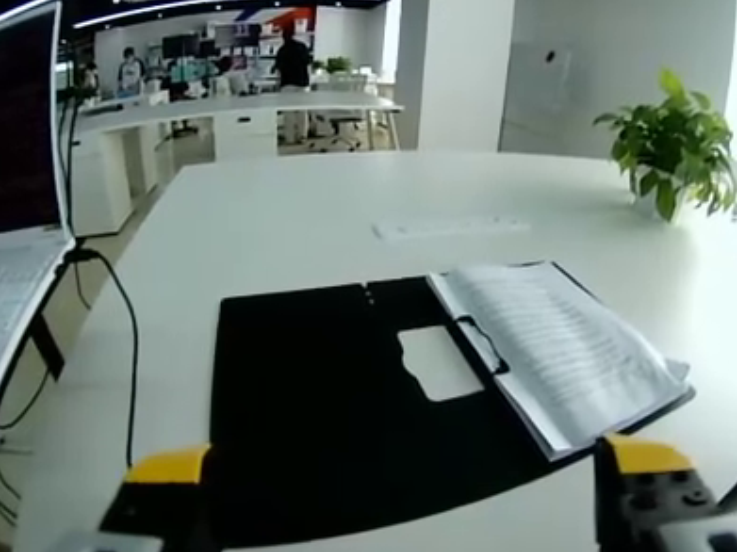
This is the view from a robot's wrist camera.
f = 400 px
[request] Give me the depth of point [191, 19].
[A] 33.3 ft
[B] 23.3 ft
[C] 11.4 ft
[D] 16.3 ft
[reply] [D] 16.3 ft
[request] Give me the depth of point [132, 264].
[A] 3.5 ft
[B] 1.8 ft
[C] 0.9 ft
[reply] [B] 1.8 ft
[request] Give me the depth of point [438, 112].
[A] 13.8 ft
[B] 9.1 ft
[reply] [B] 9.1 ft
[request] Give me the depth of point [325, 44].
[A] 19.7 ft
[B] 35.6 ft
[C] 10.9 ft
[reply] [A] 19.7 ft
[request] Give me the depth of point [142, 81].
[A] 14.1 ft
[B] 30.5 ft
[reply] [A] 14.1 ft
